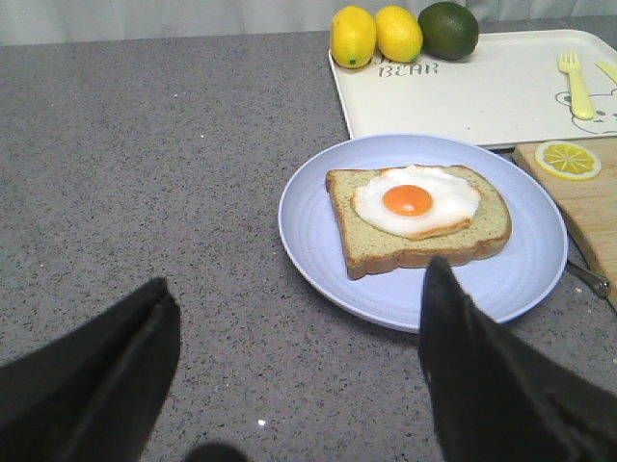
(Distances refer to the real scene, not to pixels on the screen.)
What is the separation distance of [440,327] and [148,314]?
0.198 feet

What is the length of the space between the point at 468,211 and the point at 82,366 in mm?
342

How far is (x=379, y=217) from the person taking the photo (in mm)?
377

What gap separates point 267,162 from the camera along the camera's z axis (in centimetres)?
48.6

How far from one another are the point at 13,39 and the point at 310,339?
670 mm

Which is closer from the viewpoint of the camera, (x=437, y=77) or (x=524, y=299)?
(x=524, y=299)

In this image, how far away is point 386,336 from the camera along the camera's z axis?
0.332 m

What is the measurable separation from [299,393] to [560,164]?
1.047ft

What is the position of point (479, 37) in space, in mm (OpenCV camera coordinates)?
(243, -246, 679)

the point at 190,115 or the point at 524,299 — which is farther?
the point at 190,115

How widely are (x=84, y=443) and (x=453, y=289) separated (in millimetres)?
72

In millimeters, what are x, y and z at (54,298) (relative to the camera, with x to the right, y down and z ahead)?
(-193, 68, 361)

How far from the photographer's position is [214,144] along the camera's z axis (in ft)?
1.678

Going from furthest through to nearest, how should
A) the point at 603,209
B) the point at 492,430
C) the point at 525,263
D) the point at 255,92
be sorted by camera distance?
1. the point at 255,92
2. the point at 603,209
3. the point at 525,263
4. the point at 492,430

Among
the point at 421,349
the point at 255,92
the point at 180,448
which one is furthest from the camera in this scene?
the point at 255,92

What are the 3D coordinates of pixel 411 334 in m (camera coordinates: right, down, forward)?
(0.071, 0.088, 0.332)

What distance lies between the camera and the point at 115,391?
0.079m

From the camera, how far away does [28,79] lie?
631 millimetres

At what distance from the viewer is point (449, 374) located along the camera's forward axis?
0.097m

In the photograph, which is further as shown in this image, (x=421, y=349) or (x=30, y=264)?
(x=30, y=264)

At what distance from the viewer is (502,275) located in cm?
36.3

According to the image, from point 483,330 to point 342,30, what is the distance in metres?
0.571

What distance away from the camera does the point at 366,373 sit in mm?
311
